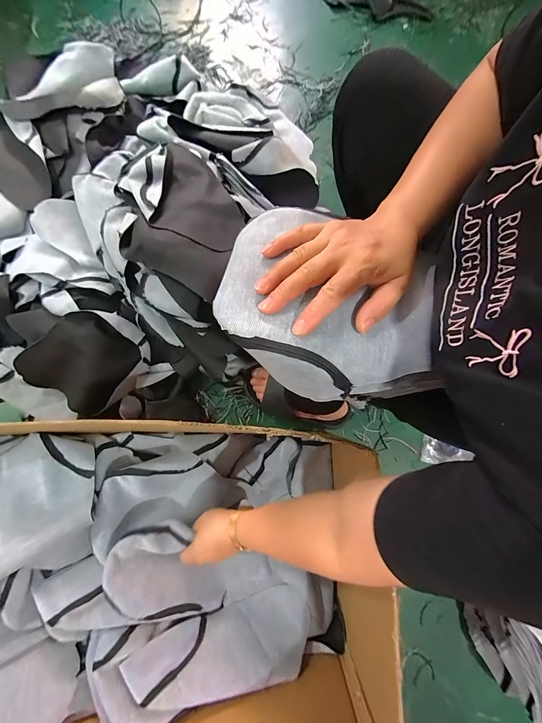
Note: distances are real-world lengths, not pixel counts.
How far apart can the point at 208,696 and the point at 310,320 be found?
1.950 feet

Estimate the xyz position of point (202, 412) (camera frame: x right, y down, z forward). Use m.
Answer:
(-0.169, 0.127, 0.735)

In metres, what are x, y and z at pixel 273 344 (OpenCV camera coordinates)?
(0.002, -0.015, 0.261)

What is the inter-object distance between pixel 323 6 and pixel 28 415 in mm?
1498

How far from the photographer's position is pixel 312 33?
944 millimetres

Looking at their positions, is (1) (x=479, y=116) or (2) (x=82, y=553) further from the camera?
(2) (x=82, y=553)

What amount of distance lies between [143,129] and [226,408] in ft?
2.306

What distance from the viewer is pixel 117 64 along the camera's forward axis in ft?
2.903

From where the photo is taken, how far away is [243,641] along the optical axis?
1.641 ft

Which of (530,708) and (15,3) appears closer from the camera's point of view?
(530,708)

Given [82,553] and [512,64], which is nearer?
[512,64]

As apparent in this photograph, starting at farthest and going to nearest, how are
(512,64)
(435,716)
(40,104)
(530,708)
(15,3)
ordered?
1. (15,3)
2. (40,104)
3. (435,716)
4. (530,708)
5. (512,64)

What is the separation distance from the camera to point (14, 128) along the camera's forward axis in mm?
725

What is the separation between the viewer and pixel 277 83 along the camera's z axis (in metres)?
0.911

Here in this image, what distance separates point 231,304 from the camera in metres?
0.278

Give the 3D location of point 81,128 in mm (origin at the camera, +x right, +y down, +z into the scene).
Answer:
(-489, -602, 768)

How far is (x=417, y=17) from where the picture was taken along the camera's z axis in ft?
3.125

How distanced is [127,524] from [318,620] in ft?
1.359

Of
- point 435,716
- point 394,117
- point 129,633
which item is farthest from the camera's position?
point 435,716

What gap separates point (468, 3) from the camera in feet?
3.167

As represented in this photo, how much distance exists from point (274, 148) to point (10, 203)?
2.080 ft

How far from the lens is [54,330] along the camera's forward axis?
56.1 centimetres

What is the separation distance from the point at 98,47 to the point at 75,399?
990 millimetres
